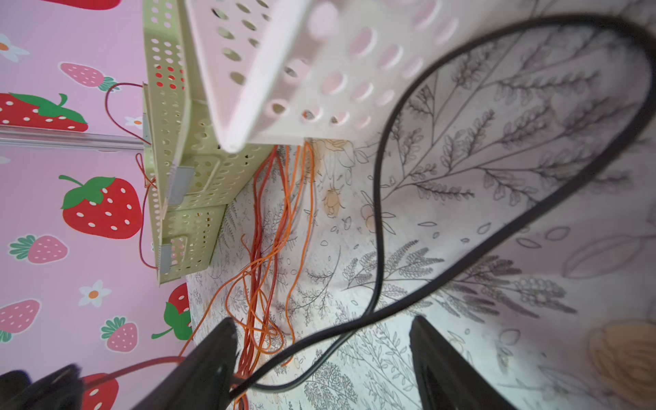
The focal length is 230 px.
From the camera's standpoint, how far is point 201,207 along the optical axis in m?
0.320

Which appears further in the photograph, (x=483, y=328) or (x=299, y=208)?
(x=299, y=208)

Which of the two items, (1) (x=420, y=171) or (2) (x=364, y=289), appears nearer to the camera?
(1) (x=420, y=171)

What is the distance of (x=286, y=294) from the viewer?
0.226m

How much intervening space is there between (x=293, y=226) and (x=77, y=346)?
75.5 centimetres

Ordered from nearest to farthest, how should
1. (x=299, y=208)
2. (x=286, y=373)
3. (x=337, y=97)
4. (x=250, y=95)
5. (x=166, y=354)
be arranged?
(x=250, y=95)
(x=337, y=97)
(x=299, y=208)
(x=286, y=373)
(x=166, y=354)

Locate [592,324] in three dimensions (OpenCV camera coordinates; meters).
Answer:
(0.086, 0.038, 0.074)

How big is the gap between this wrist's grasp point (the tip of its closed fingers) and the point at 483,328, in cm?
6.9

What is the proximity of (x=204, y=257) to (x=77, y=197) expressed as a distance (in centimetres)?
52.9

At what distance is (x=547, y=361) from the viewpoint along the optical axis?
0.083 m

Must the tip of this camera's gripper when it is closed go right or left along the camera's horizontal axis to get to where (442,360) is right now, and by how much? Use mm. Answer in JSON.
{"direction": "right", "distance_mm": 37}

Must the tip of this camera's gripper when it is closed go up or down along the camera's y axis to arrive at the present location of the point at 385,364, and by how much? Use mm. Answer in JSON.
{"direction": "down", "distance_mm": 43}

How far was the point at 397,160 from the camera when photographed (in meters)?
0.124

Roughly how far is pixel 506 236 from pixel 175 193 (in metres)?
0.245

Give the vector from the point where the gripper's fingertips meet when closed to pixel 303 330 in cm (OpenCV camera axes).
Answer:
(-1.8, 6.0, 11.3)

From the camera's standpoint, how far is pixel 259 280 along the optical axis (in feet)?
0.886

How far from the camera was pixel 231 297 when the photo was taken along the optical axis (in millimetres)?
365

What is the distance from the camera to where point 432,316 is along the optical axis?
0.114 metres

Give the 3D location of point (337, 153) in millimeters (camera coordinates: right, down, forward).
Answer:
(9, -30, 159)

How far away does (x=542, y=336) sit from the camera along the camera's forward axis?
3.29 inches

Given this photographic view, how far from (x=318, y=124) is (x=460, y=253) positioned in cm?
8.2

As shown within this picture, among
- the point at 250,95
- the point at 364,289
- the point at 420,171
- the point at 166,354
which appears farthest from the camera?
the point at 166,354

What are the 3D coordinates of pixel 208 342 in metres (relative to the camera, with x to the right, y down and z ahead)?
(-0.039, 0.046, 0.078)

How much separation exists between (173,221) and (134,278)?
1.755 feet

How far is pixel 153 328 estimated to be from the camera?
0.661m

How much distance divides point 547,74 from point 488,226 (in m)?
0.053

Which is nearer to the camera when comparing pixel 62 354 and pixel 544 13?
pixel 544 13
